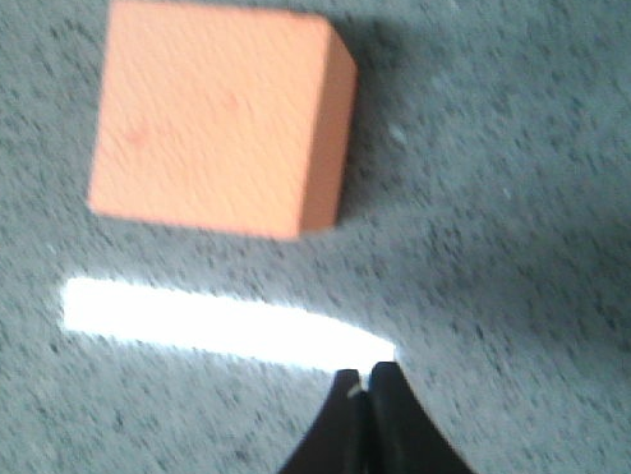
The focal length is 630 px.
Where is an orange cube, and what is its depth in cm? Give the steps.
Position in the image: (225, 106)
Opposite edges: (212, 228), (237, 7)
Apparent size = sqrt((237 - 212)^2 + (228 - 7)^2) = 222 px
True size ≈ 5.9 cm
Distance from the camera = focal length * true size / apparent size = 630 * 5.9 / 222 = 16.7 cm
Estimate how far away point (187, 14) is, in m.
0.168
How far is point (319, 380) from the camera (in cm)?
23.2
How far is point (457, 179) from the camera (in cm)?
22.4
